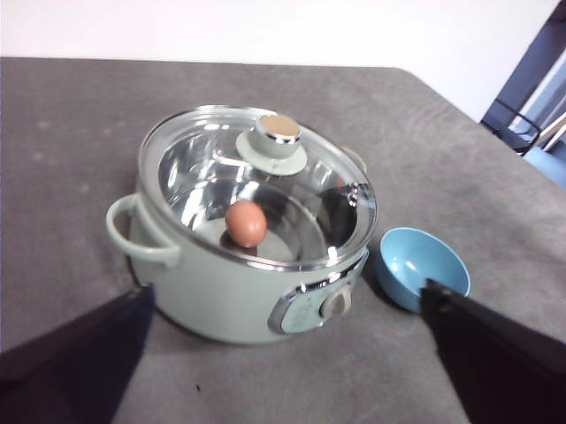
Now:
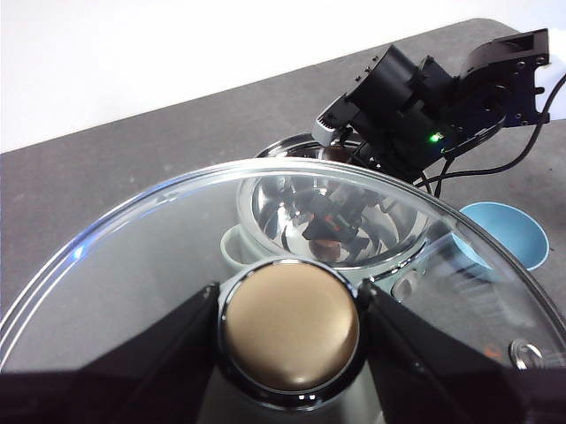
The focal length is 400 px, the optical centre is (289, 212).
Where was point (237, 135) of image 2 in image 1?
[144, 109]
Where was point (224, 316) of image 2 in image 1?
moved
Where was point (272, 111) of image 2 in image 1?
[191, 96]
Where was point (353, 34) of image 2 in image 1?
[287, 46]
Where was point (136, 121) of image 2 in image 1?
[13, 64]
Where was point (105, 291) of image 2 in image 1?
out of view
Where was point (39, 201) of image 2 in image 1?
out of view
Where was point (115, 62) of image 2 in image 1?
out of view
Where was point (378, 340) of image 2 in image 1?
on the gripper
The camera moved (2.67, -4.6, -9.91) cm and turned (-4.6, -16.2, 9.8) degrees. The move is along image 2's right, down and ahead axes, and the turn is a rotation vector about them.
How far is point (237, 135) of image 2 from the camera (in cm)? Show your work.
Match in image 1: (144, 109)
Lens distortion: small
Without the rotation = (144, 109) rotated by (4.6, 16.2, -9.8) degrees = (244, 98)
Parallax in y = 98 - 135 = -37 px
Pixels from centre = 98 - 212 = -114 px
Depth = (focal length · move down - pixels from centre · move ahead) / parallax = (400 · (-4.6) - (-114) · (-9.91)) / (-37) = (-1840 - 1129.74) / (-37) = -2969.74 / (-37) = 80.3 cm
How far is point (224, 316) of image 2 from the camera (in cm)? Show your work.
Match in image 1: it moved, so can't triangulate
Estimated depth ≈ 10.8 cm
